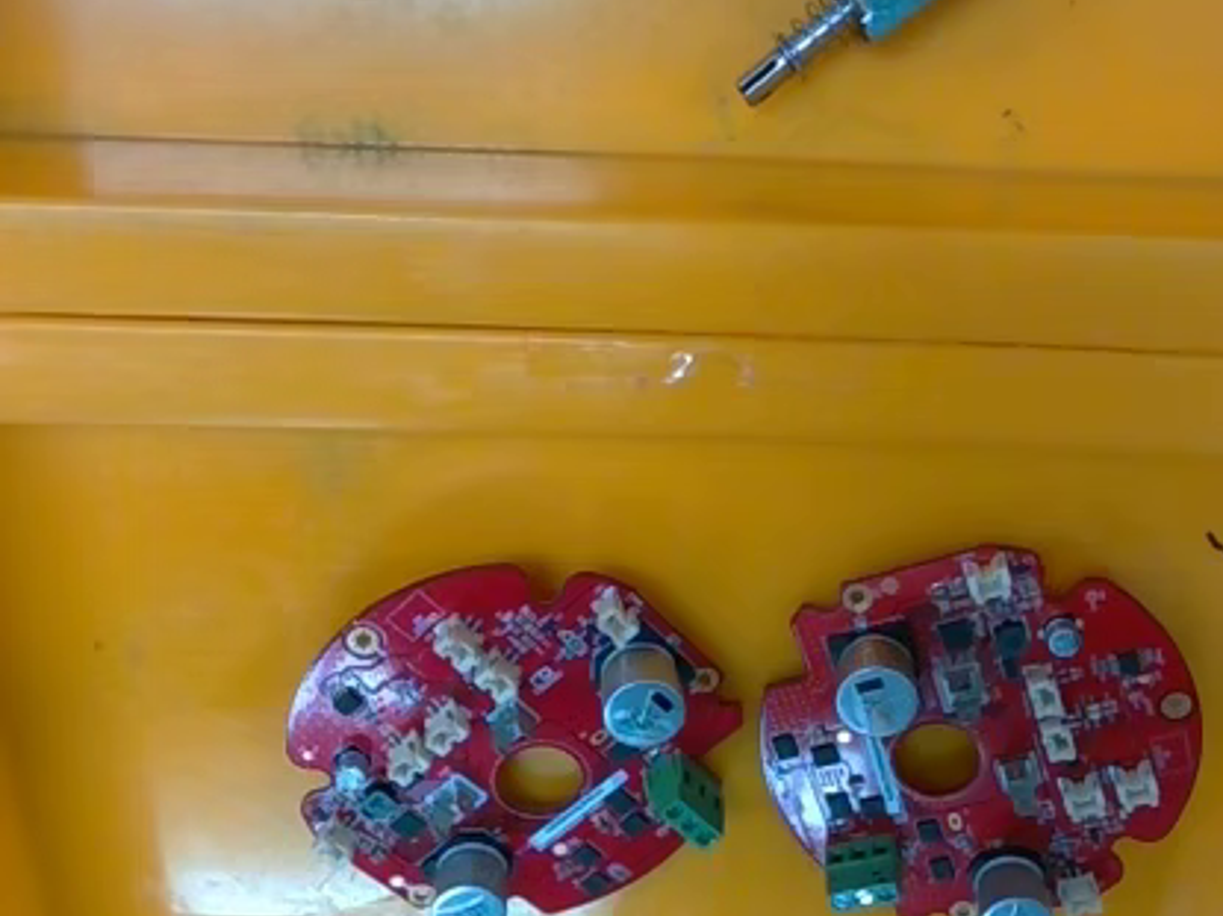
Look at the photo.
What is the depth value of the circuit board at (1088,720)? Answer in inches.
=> 9.4 inches
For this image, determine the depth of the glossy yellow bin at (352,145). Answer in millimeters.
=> 208 millimeters
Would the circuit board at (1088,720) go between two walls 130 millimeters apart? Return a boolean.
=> true
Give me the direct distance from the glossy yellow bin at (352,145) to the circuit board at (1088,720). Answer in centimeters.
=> 18.1 centimeters
